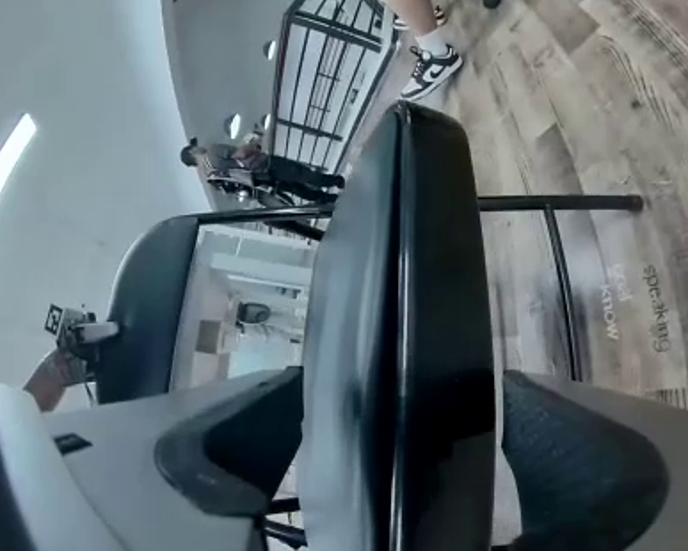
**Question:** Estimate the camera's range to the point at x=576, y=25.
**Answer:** 295 mm.

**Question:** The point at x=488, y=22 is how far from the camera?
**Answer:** 605 mm.

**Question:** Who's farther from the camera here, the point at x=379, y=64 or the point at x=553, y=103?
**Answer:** The point at x=379, y=64.

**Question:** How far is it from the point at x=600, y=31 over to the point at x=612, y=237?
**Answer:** 438 mm.

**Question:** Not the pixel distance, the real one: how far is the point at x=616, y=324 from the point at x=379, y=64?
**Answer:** 2556 mm.

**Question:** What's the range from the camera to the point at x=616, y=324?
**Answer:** 279 mm.

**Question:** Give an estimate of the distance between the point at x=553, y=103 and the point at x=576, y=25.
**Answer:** 208 mm.

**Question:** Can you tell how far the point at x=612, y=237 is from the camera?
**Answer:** 291 mm.

